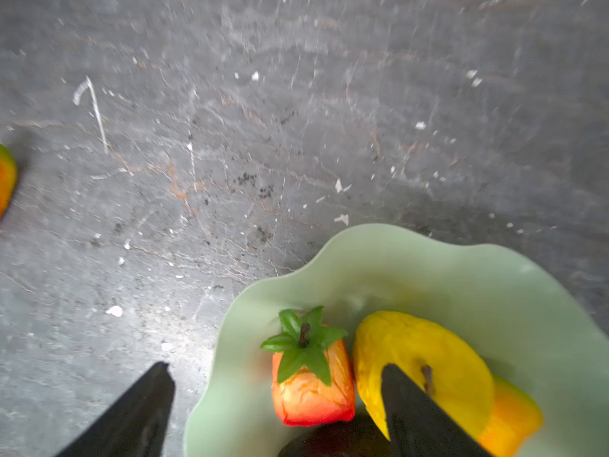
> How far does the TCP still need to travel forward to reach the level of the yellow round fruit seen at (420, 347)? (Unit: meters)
approximately 0.027 meters
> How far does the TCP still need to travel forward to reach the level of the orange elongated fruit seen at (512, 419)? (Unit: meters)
approximately 0.013 meters
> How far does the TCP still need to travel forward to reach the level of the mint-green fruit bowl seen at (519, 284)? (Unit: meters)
approximately 0.042 meters
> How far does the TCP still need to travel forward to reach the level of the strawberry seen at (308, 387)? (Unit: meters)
approximately 0.023 meters
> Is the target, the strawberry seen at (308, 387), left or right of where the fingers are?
right
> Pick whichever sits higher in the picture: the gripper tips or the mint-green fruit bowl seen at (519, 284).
the mint-green fruit bowl seen at (519, 284)
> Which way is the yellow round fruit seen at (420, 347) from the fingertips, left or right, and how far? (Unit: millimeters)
67 millimeters right
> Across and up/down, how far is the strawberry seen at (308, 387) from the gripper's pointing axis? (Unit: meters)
0.012 meters right, then 0.042 meters down
